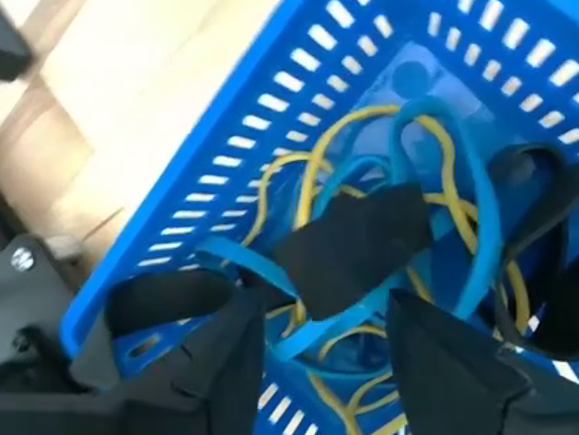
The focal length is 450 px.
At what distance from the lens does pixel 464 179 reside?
13.7 centimetres

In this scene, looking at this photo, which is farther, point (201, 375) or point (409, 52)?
point (409, 52)

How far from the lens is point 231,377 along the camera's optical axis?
0.220ft

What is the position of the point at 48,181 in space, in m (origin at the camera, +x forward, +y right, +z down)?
(0.206, -0.112, -0.017)

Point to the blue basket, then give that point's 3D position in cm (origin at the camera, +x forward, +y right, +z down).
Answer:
[293, 91], at (12.5, 0.1, -3.5)

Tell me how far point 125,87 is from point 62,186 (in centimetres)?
5.7

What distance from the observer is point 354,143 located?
154 mm

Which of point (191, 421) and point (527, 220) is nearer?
point (191, 421)

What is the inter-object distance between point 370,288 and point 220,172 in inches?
2.11

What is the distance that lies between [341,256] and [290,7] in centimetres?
6.2

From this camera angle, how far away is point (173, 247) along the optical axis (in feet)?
0.471

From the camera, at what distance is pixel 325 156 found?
0.157 m

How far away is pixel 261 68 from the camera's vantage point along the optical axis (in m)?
0.108

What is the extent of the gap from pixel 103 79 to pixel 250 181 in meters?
0.091

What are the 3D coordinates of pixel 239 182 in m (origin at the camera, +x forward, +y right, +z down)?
(0.143, -0.016, -0.011)

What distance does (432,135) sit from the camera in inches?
5.65

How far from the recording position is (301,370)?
17.0 centimetres

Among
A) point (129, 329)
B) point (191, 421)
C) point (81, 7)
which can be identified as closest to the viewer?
point (191, 421)
